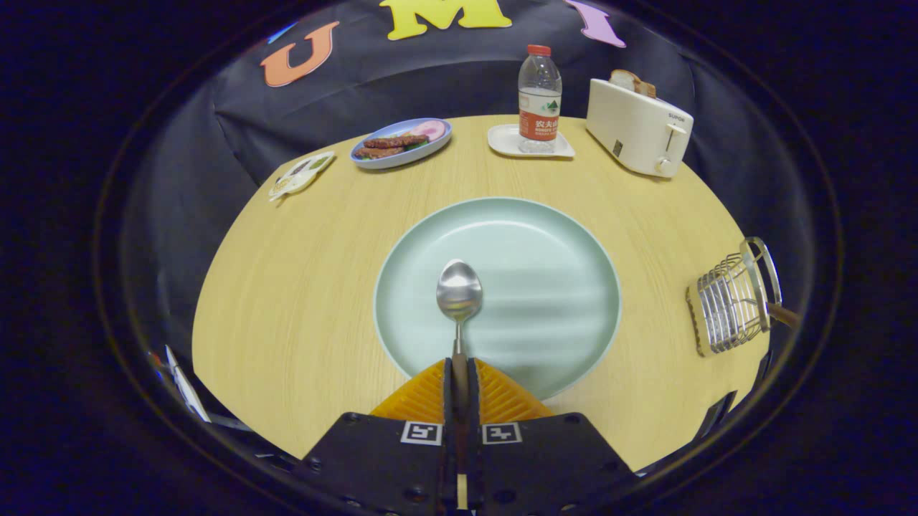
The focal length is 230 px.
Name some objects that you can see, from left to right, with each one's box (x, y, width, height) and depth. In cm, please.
- blue oval plate: [349, 118, 103, 51], 42.2 cm
- light green plate: [374, 198, 247, 201], 18.4 cm
- white square plate: [488, 124, 87, 34], 36.2 cm

